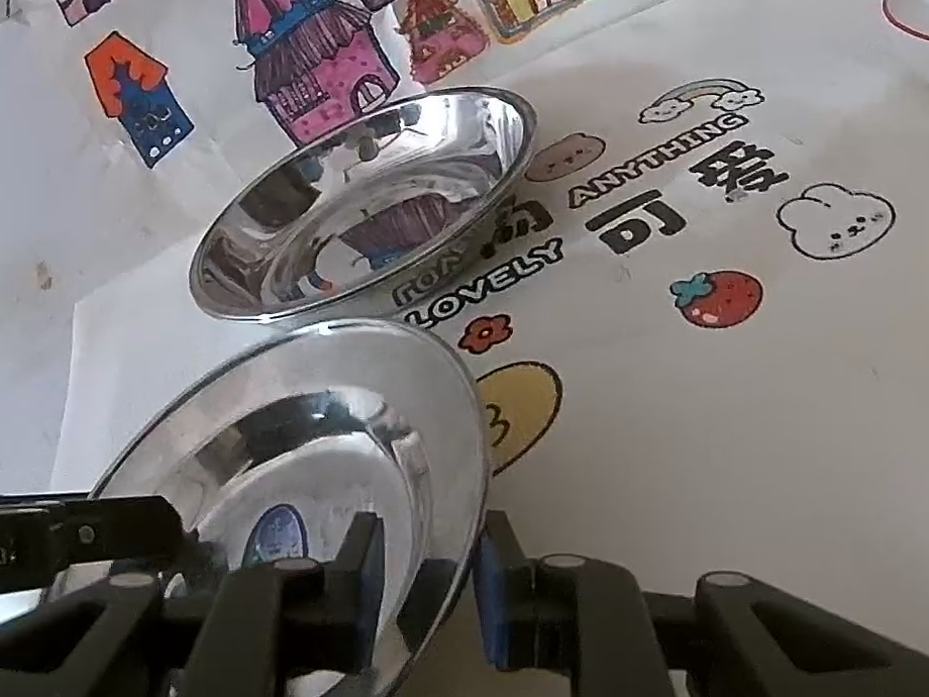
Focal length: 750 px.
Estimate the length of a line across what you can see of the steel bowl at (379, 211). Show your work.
Physical size ≈ 15.4 cm
Edge pixels: (202, 308), (533, 133)
Size in pixels = √((533 - 202)² + (308 - 133)²) = 374 px
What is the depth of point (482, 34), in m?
0.425
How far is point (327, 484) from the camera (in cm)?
19.7
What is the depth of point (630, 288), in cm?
25.1
